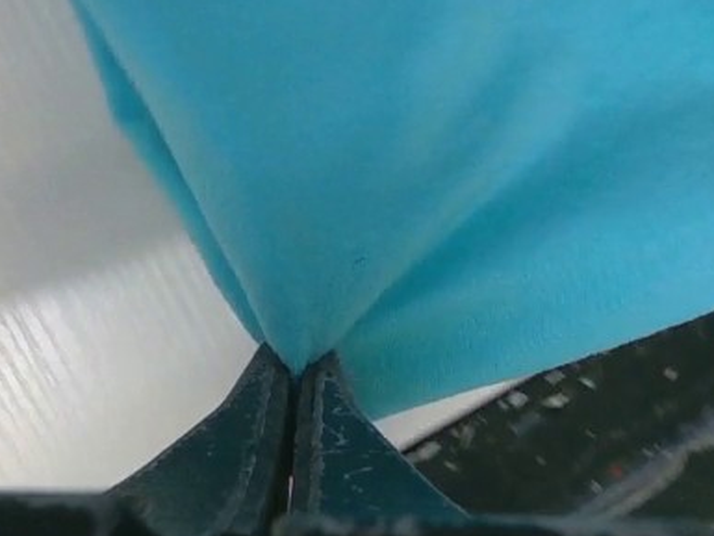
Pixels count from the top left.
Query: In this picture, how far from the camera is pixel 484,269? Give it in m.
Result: 0.161
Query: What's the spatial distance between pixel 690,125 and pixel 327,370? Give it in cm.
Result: 11.1
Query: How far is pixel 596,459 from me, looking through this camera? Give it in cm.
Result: 30.9
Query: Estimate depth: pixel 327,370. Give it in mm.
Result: 126
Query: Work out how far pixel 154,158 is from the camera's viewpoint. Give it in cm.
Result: 19.6
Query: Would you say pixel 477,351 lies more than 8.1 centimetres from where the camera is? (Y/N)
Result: Y
